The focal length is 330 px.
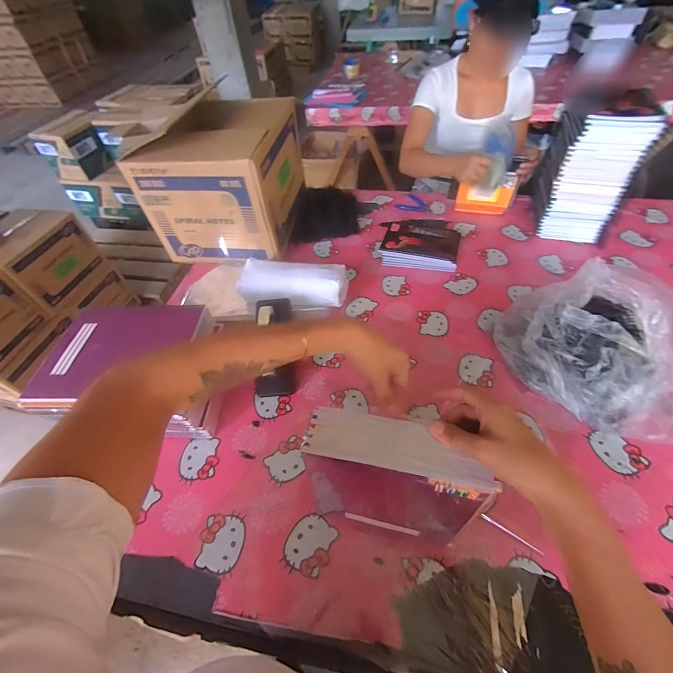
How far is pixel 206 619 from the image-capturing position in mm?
475

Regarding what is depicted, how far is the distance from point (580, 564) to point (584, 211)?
3.136 ft

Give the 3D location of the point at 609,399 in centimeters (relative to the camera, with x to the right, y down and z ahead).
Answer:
(50.2, 11.6, 60.2)

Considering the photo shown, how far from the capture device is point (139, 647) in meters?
0.466

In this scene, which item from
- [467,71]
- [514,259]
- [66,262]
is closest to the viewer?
[514,259]

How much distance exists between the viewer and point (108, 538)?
0.214m

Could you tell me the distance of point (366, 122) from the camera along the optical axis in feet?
6.326

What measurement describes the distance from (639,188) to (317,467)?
2648 mm

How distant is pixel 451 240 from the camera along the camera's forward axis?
94.9 centimetres

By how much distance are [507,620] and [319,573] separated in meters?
0.267

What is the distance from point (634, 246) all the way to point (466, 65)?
0.779 m

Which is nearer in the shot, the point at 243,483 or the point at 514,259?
the point at 243,483

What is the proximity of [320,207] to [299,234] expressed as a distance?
116 millimetres

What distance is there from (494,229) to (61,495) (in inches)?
45.12

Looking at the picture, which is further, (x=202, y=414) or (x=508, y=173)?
(x=508, y=173)

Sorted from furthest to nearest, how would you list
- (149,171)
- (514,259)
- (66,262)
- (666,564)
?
(66,262)
(514,259)
(149,171)
(666,564)

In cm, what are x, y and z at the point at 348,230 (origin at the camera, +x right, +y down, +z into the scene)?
(3.8, -33.8, 104.6)

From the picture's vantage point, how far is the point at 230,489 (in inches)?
22.86

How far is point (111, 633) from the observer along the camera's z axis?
0.473 metres

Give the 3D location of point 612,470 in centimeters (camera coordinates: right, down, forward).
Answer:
(47.4, 23.1, 56.4)

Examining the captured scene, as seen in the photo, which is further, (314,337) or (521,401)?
(521,401)

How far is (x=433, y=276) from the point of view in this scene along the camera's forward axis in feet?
2.928

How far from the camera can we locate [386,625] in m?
0.458
